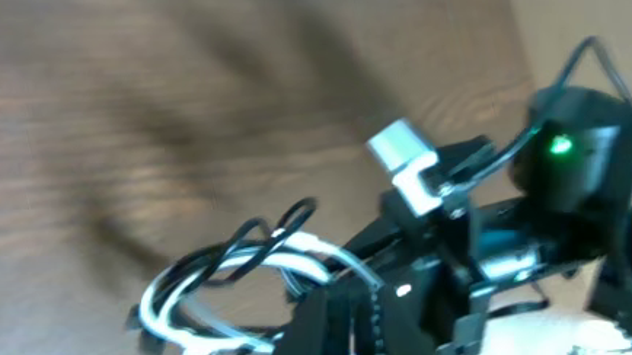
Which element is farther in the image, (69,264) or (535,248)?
(69,264)

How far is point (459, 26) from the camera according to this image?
2.494 ft

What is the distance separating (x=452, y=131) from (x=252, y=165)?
36.0 cm

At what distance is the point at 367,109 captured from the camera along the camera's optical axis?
1.900 feet

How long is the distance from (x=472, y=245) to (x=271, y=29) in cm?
33.0

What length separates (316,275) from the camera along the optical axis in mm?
285

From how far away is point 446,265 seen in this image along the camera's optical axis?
267mm

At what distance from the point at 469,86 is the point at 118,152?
1.853ft

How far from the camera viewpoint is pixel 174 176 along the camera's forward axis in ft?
1.340

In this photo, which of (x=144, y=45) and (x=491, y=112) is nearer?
(x=144, y=45)

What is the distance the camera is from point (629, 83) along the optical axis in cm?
78.7

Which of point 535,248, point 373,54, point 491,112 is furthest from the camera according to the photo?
point 491,112

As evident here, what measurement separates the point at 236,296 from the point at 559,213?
279 millimetres

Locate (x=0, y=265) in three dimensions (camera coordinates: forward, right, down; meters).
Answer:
(0.326, -0.203, 0.056)

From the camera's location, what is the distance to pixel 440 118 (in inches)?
26.82

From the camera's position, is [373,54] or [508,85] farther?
[508,85]

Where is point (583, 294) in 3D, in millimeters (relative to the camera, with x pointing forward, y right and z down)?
(924, 539, 237)

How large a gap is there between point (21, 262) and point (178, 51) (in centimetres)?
20.6

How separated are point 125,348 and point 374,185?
314 mm

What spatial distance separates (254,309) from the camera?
0.442 metres

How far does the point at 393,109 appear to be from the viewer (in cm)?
61.4

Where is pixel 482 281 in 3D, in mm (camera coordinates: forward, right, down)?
(258, 92, 57)

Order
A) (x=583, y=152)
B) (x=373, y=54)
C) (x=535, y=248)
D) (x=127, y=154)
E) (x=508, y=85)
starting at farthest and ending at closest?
(x=508, y=85)
(x=373, y=54)
(x=127, y=154)
(x=535, y=248)
(x=583, y=152)
